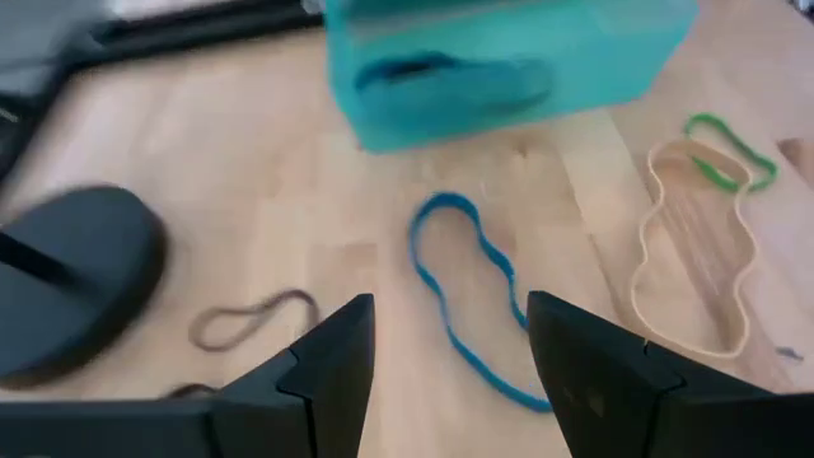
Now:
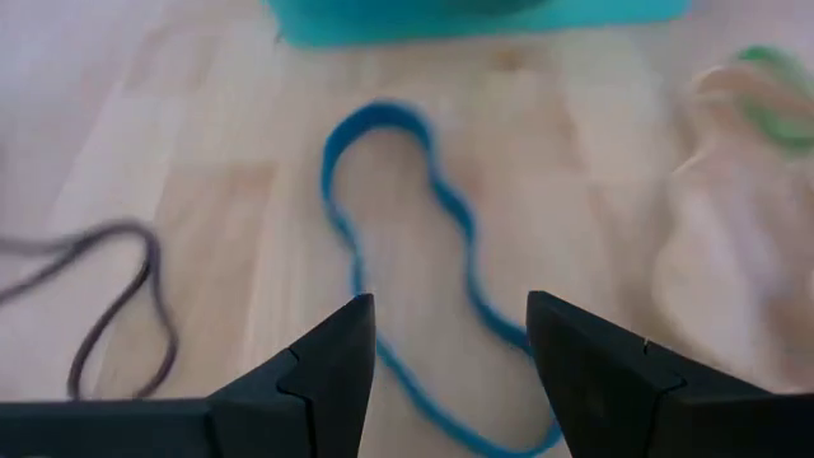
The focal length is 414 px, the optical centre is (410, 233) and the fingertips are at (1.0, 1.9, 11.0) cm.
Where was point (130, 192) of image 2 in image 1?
[287, 270]
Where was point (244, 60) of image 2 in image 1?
[338, 166]
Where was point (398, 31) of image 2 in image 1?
[443, 132]
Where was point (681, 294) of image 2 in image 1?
[652, 305]
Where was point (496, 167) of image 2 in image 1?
[522, 227]
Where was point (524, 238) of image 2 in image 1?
[546, 277]
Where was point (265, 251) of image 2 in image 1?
[382, 300]
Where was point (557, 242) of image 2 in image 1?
[568, 277]
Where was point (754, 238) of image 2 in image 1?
[701, 260]
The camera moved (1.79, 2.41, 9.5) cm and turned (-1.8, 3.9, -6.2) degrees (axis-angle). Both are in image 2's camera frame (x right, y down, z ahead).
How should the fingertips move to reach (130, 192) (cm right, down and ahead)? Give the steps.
In image 1: (287, 270)
Lens distortion: small
With the camera's turn undone = (287, 270) rotated by (1.8, -3.9, 6.2) degrees = (253, 242)
Disparity in x = 253 - 130 = 123 px
Pixels from centre = 253 - 410 = -157 px
Depth = (focal length × move right - pixels from centre × move ahead) / disparity = (414 × 1.79 - (-157) × 9.5) / 123 = (741.06 - (-1491.5)) / 123 = 2232.56 / 123 = 18.2 cm
Right of the camera ≈ -12.5 cm
Down from the camera ≈ -1.8 cm
From the fingertips = (right, down, depth) - fingertips = (-12.5, -1.8, 18.2) - (1.0, 1.9, 11.0) = (-13.5, -3.7, 7.2) cm
Would closing now pinch that exact spot? no
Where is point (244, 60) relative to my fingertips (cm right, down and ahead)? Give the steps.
In image 1: (338, 166)
Lens distortion: small
With the camera's turn undone = (338, 166) rotated by (1.8, -3.9, 6.2) degrees = (317, 142)
Disparity in y = 142 - 60 = 82 px
Pixels from centre = 142 - 233 = -91 px
Depth = (focal length × move down - pixels from centre × move ahead) / disparity = (414 × 2.41 - (-91) × 9.5) / 82 = (997.74 - (-864.5)) / 82 = 1862.24 / 82 = 22.7 cm
Right of the camera ≈ -9.2 cm
Down from the camera ≈ -9.6 cm
From the fingertips = (right, down, depth) - fingertips = (-9.2, -9.6, 22.7) - (1.0, 1.9, 11.0) = (-10.2, -11.5, 11.7) cm
Would closing now pinch that exact spot? no
